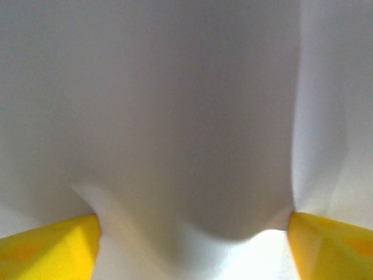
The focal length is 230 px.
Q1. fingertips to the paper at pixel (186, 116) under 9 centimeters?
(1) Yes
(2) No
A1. (1) Yes

